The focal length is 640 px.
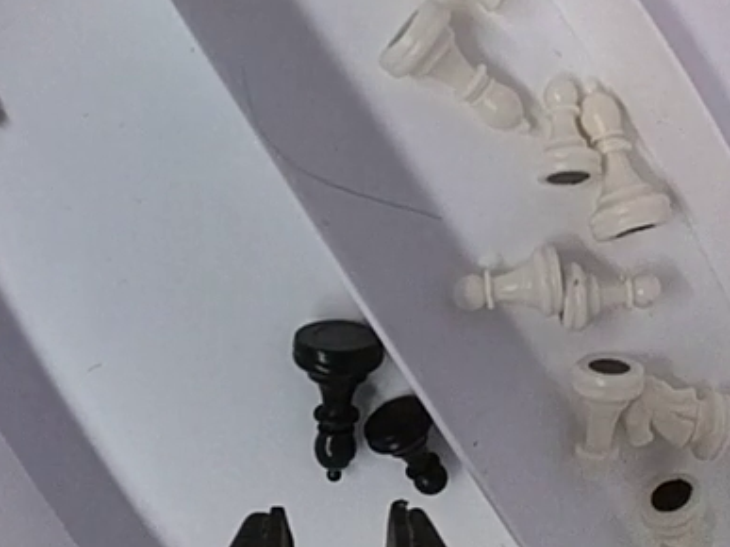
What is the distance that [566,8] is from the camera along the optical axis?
0.465ft

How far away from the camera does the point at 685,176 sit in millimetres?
140

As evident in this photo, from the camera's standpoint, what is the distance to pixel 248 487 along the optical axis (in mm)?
149

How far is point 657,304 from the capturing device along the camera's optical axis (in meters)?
0.15

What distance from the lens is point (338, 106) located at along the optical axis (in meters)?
0.14

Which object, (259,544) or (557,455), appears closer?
(259,544)

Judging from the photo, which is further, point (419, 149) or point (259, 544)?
point (419, 149)

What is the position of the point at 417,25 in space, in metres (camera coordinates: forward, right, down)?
(0.128, 0.011, -0.052)

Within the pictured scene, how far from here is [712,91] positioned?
14.8cm

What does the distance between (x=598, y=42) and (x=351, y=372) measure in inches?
3.78

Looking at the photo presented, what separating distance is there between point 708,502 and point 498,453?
6.7cm

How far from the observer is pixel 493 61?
0.466 feet

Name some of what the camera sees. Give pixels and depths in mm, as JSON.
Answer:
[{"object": "tray", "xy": [78, 308], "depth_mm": 144}]

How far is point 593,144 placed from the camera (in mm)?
143

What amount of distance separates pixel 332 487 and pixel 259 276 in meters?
0.05

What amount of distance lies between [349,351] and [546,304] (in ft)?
0.15

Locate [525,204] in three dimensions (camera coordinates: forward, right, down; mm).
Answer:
(145, 37, -15)
